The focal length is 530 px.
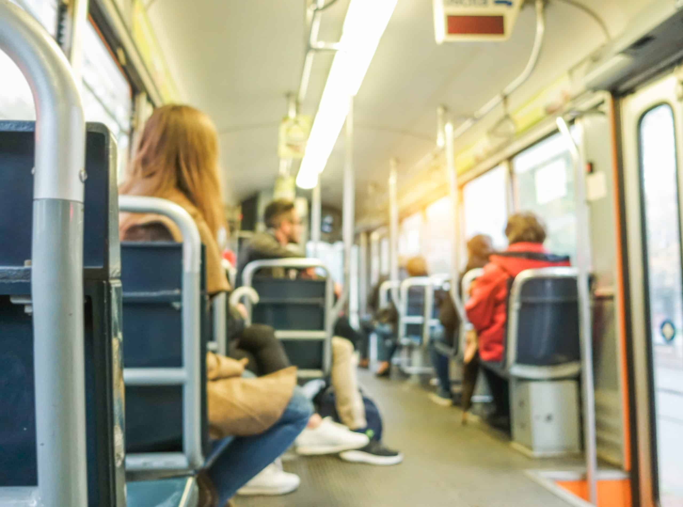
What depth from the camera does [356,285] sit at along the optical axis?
456 inches

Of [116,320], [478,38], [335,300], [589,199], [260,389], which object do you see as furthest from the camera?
[335,300]

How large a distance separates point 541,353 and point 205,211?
237cm

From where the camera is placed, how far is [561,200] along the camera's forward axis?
4.29 meters

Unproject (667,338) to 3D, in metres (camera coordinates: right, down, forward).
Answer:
(1.74, 0.45, 2.84)

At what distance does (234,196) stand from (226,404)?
8.90 m

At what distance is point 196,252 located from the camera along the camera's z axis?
135cm

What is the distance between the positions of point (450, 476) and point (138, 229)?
204 centimetres

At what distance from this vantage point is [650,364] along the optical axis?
9.73ft

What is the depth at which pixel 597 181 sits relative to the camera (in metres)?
3.35

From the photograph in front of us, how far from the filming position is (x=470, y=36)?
266cm

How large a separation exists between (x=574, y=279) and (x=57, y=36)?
298 cm

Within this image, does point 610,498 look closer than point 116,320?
No

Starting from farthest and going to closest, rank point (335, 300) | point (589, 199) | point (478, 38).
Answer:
point (335, 300) → point (589, 199) → point (478, 38)

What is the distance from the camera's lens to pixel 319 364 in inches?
121

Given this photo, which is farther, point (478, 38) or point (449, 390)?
point (449, 390)

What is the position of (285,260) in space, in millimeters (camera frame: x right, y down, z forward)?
(-324, 43, 3098)

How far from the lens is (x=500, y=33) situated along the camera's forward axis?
8.72 ft

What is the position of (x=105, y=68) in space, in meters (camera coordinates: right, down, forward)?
(-1.28, -1.00, 2.89)

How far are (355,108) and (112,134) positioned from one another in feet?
15.9

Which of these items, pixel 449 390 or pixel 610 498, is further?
pixel 449 390

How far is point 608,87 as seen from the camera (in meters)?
3.06

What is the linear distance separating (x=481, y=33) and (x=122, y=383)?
8.35ft
